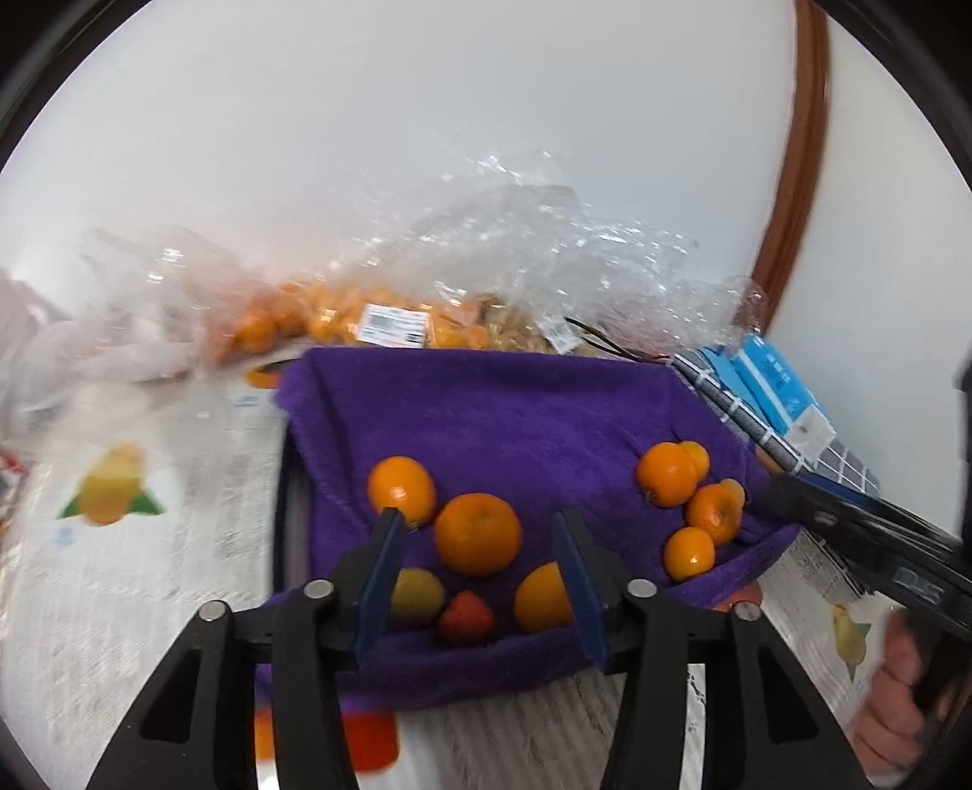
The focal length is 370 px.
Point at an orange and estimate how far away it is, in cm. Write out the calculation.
Location: (477, 530)
Edges: (434, 534), (522, 534)
Apparent span = 522 - 434 = 88 px
Physical span ≈ 4.0 cm
Depth = focal length * physical span / apparent span = 370 * 4.0 / 88 = 16.8 cm
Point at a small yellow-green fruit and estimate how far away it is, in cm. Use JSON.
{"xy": [420, 594], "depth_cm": 13.1}
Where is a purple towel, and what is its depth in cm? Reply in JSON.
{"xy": [548, 434], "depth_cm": 26.5}
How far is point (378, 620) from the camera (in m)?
0.076
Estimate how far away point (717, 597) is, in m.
0.157
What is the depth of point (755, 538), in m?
0.210
